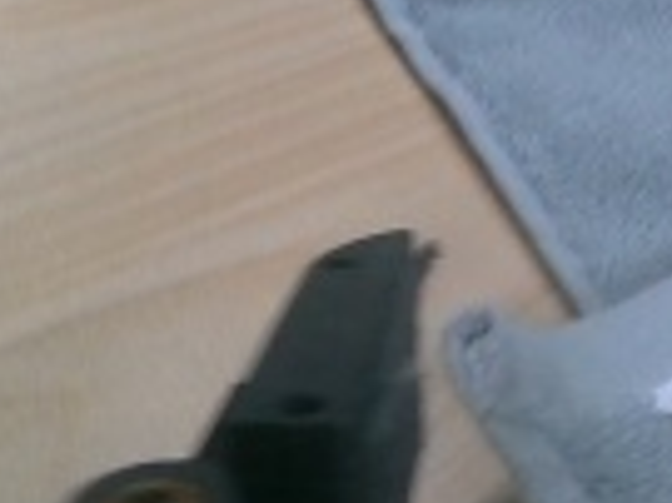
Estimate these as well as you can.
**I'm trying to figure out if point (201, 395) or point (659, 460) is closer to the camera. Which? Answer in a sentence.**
Of point (201, 395) and point (659, 460), nearest the camera position is point (659, 460).

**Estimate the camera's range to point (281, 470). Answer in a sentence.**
The depth of point (281, 470) is 7.4 centimetres.

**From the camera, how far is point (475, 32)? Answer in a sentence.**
The distance from the camera to point (475, 32) comes out to 23.2 centimetres.

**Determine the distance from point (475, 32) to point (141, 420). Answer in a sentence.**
Measured in 3D, the distance from point (475, 32) to point (141, 420) is 11.6 centimetres.

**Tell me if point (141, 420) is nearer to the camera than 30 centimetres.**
yep

